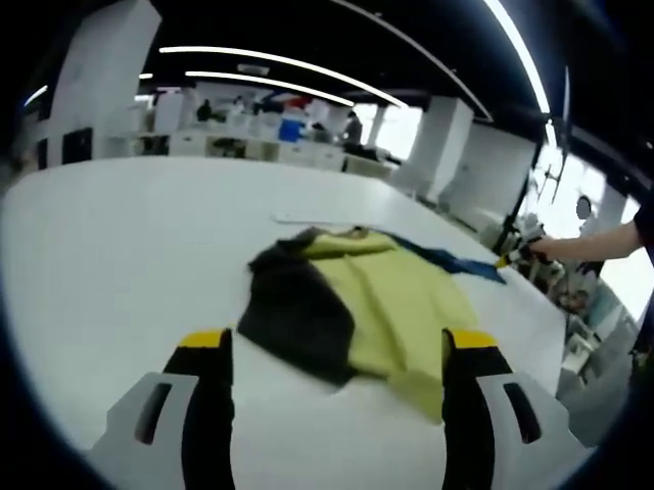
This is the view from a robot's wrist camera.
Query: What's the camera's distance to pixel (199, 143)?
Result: 167 cm
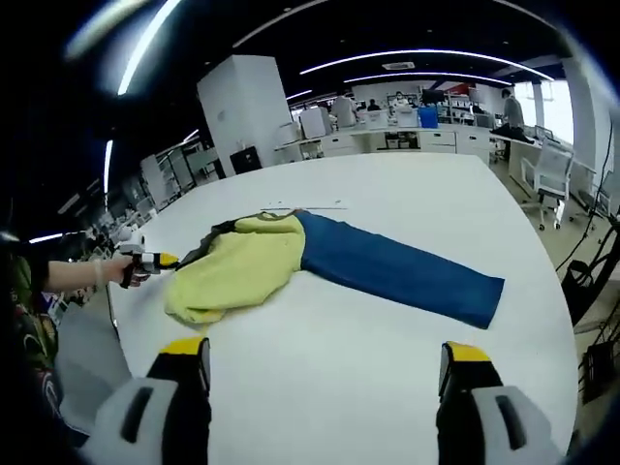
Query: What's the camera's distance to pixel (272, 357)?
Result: 22 cm
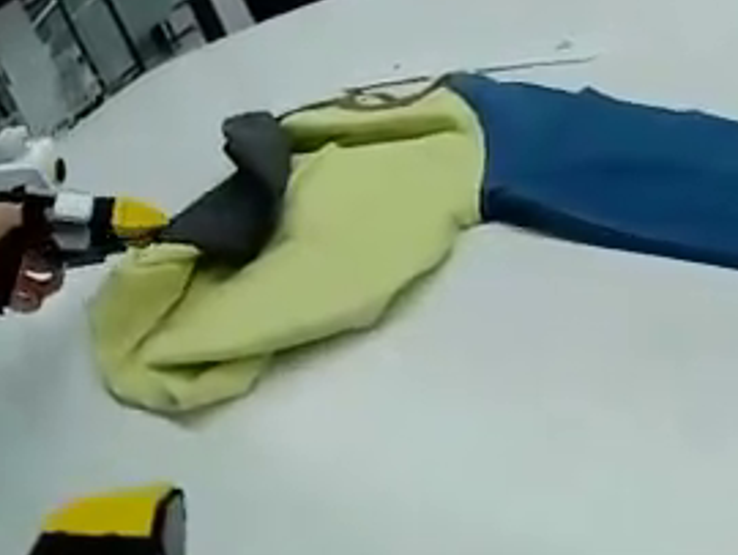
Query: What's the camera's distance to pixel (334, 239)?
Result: 35 cm
